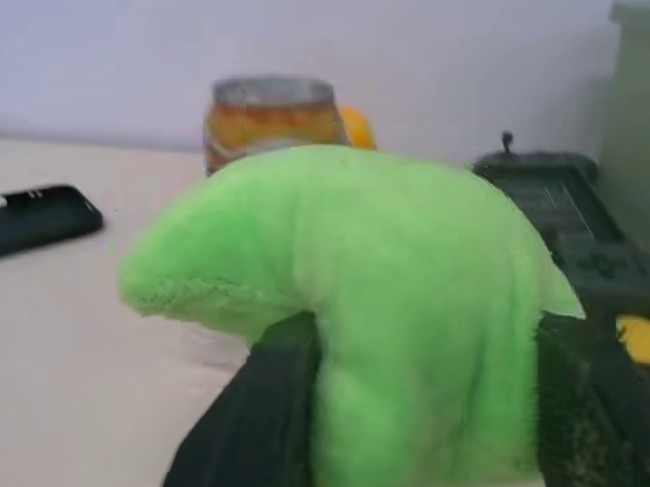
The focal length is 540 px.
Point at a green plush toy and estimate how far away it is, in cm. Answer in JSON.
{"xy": [426, 279], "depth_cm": 8.3}
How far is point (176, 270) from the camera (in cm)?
9.7
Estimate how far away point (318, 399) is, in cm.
8.0
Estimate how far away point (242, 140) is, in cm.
23.4
